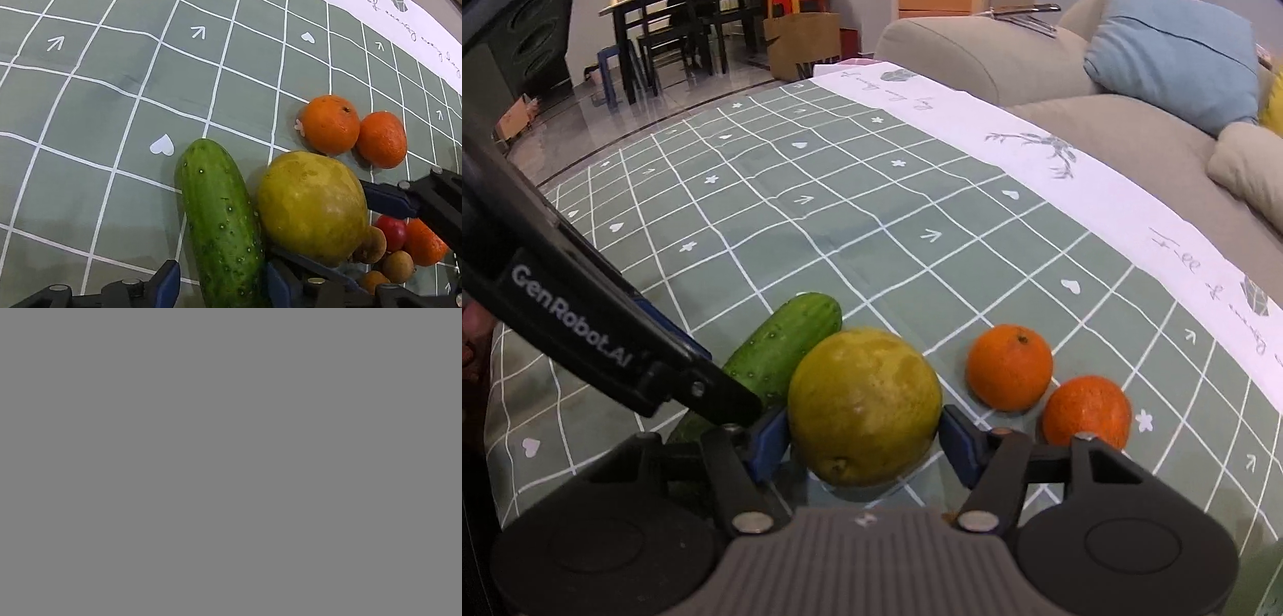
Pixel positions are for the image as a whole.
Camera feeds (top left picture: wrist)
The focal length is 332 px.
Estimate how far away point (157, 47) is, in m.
0.212
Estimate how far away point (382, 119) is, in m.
0.224
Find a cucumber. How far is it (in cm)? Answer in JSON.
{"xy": [221, 228], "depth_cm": 14.9}
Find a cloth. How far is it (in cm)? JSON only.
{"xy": [43, 91], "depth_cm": 17.6}
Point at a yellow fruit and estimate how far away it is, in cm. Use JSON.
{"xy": [310, 202], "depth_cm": 15.8}
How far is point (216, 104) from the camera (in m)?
0.216
